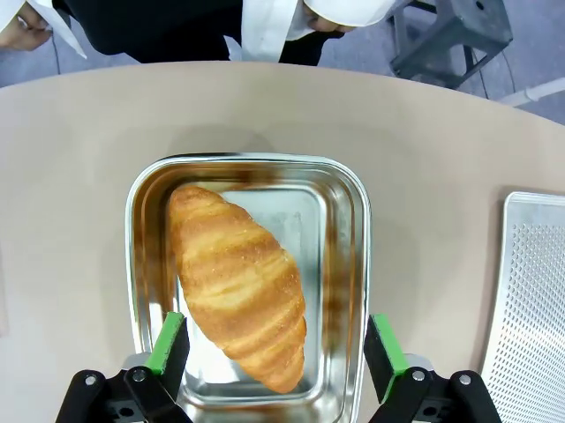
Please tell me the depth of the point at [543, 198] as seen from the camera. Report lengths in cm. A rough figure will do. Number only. 23
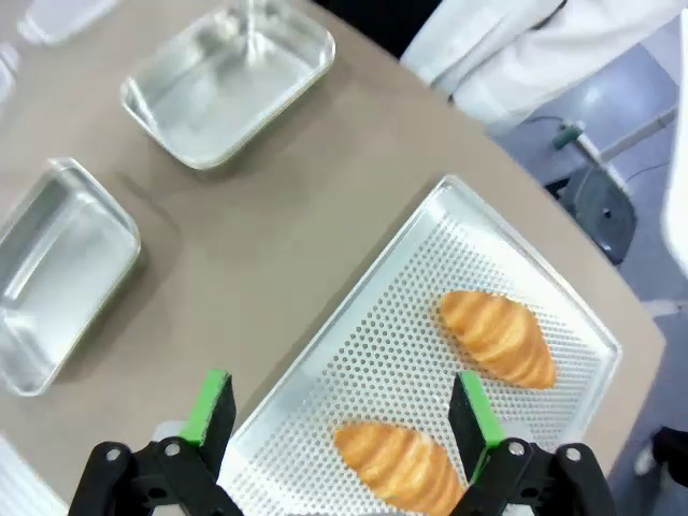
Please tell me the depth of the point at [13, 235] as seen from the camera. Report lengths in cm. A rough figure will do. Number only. 26
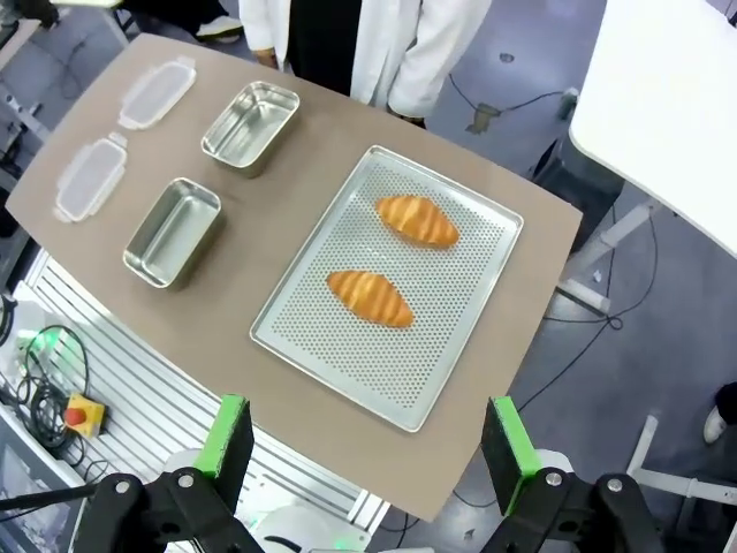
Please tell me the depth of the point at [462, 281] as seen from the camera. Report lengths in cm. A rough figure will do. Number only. 67
